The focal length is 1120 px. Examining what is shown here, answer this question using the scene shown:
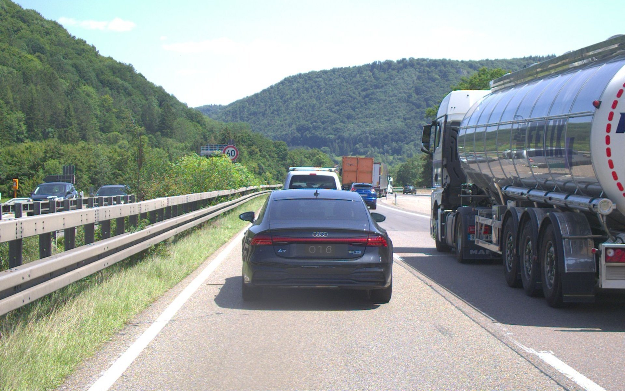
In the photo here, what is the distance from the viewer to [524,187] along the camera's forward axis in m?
17.0

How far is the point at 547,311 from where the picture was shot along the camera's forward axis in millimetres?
13208

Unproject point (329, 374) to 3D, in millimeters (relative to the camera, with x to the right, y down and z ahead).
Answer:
(148, 1436, 8829)

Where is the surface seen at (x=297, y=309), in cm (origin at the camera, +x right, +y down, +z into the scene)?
(-15, 137, 1310)

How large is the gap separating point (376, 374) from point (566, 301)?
514 cm

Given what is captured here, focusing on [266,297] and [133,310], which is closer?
[133,310]

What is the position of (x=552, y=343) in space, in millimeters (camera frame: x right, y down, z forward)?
(2298, 1431, 10570)

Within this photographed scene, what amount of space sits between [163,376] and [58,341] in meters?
1.24

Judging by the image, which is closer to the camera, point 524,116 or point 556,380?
point 556,380

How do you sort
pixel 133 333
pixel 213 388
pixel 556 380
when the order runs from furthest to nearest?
pixel 133 333 > pixel 556 380 > pixel 213 388

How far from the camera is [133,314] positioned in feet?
39.4

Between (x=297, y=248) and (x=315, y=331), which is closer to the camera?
(x=315, y=331)

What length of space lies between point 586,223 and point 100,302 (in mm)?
5674

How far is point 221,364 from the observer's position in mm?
9110

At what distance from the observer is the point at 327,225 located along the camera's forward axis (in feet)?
42.3

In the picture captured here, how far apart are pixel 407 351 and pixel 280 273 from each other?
3189 millimetres

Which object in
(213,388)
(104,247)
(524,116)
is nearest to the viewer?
(213,388)

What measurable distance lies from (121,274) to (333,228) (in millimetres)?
3210

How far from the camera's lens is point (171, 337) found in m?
10.7

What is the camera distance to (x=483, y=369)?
917cm

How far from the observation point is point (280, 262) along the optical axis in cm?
1285

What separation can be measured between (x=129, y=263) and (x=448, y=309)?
5.49 meters

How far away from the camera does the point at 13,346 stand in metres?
8.80
